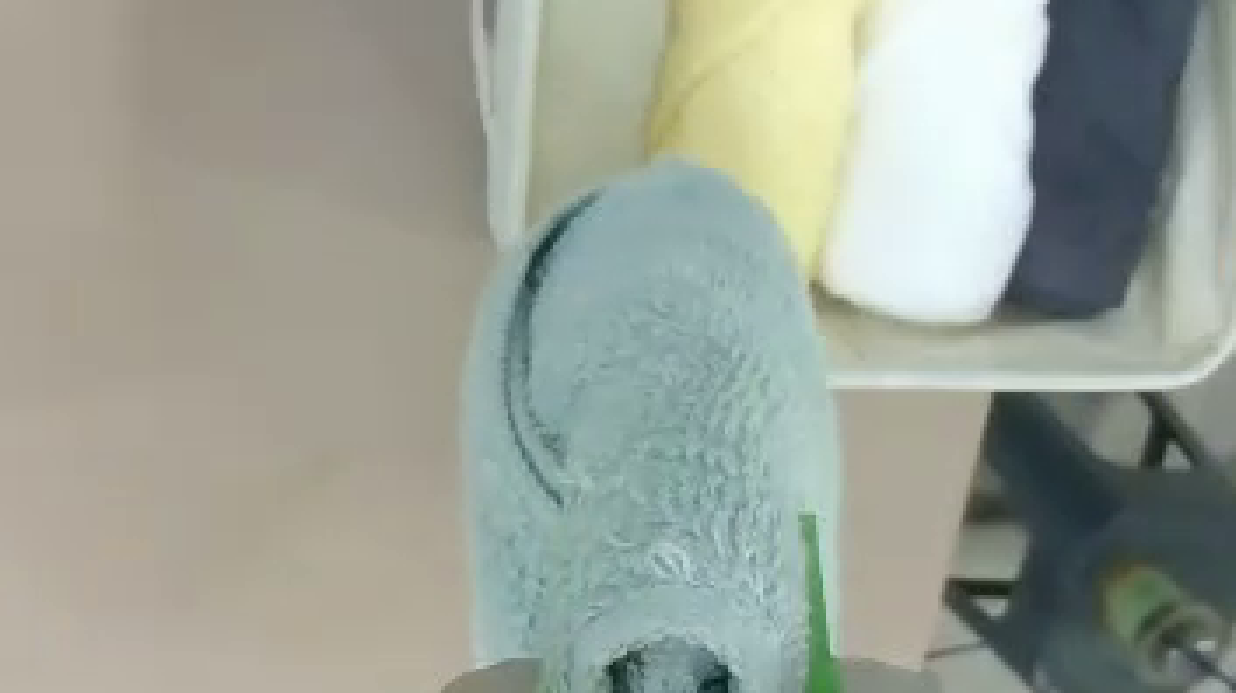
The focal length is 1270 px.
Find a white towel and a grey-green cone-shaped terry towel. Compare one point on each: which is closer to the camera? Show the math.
White towel: pixel (933, 208), depth ≈ 47.1 cm
Grey-green cone-shaped terry towel: pixel (646, 390), depth ≈ 15.4 cm
Depths: 15.4 < 47.1
Closer: grey-green cone-shaped terry towel
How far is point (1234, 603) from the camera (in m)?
1.284
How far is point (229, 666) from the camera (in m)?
0.598
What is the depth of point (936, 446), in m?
0.622
